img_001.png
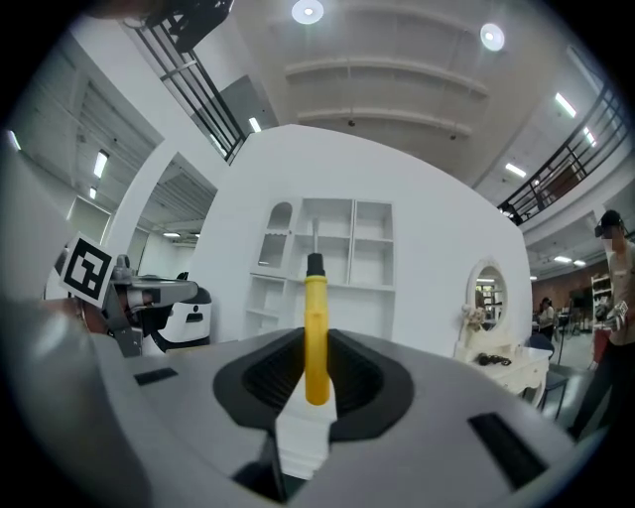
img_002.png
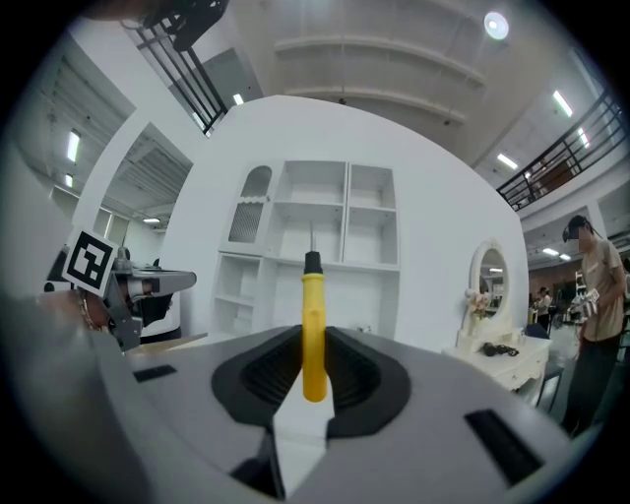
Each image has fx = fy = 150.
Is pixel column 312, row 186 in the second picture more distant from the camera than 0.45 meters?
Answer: Yes.
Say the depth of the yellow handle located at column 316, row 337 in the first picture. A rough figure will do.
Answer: 0.1 meters.
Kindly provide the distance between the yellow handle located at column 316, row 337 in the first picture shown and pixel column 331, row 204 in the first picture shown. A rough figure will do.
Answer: 1.2 meters.
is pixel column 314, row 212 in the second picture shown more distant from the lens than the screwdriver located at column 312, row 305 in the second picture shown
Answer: Yes.
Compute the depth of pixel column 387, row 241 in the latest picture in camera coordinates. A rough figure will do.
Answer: 0.8 meters.
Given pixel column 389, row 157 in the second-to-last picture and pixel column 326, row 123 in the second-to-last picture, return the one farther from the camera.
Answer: Pixel column 326, row 123 in the second-to-last picture.
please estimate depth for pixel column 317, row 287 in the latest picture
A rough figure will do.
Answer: 0.1 meters.
